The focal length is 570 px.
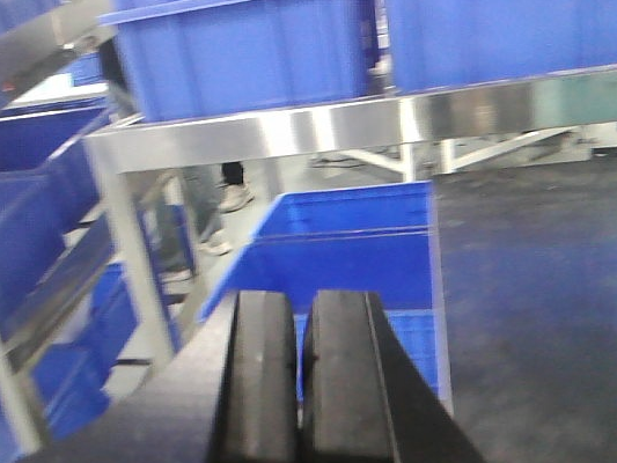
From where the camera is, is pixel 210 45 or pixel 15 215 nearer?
pixel 210 45

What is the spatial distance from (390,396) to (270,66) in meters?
0.706

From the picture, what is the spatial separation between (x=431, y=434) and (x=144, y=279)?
81.0 centimetres

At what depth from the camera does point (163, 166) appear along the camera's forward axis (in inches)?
30.14

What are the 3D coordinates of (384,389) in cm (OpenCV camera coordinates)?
(1.1, 2.3, 8.7)

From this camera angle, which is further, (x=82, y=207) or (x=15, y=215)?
(x=82, y=207)

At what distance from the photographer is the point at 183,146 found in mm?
752

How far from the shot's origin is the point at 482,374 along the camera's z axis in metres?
0.365

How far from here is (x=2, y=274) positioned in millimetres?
993

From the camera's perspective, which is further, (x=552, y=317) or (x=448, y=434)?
(x=552, y=317)

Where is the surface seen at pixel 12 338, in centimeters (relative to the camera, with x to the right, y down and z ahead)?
(-49.1, 17.7, 94.4)

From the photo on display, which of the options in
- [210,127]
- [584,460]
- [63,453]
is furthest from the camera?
[210,127]

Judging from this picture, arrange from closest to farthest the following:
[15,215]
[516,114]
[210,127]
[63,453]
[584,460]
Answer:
[63,453] < [584,460] < [516,114] < [210,127] < [15,215]

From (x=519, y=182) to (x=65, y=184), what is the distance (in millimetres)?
930

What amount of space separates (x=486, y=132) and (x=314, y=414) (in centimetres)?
64.8

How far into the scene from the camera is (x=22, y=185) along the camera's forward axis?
1140mm

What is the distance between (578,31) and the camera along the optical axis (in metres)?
0.696

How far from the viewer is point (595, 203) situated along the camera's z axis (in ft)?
1.893

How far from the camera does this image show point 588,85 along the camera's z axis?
2.119 ft

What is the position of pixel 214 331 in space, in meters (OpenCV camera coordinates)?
(-0.017, 0.018, 0.102)

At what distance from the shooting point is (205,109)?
30.75 inches

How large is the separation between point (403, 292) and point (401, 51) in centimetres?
62.1

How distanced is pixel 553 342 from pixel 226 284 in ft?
2.466
